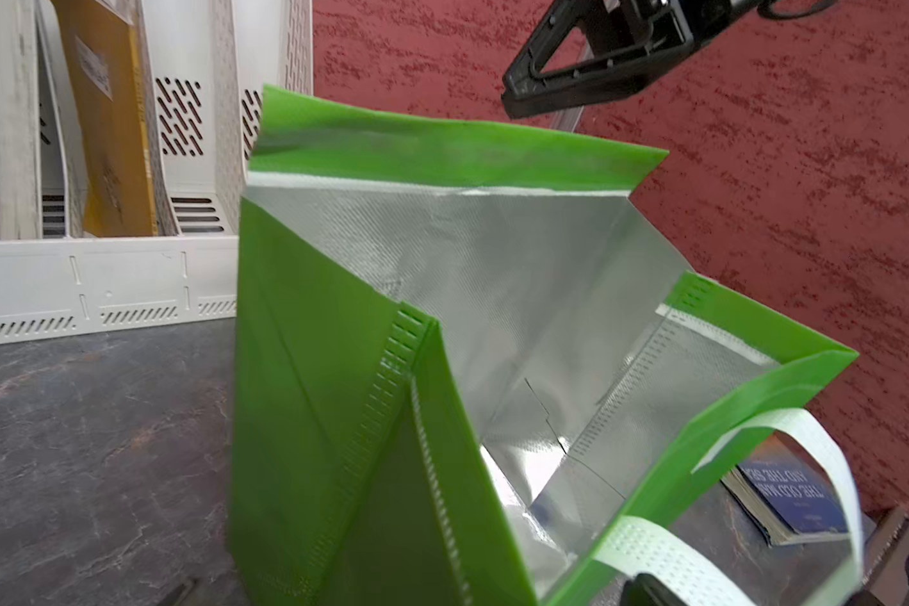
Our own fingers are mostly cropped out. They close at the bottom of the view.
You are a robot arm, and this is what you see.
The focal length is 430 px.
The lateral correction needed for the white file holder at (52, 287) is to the left.
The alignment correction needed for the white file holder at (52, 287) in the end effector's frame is 30 centimeters left and 3 centimeters down.
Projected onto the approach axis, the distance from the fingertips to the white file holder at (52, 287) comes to 27 centimeters.
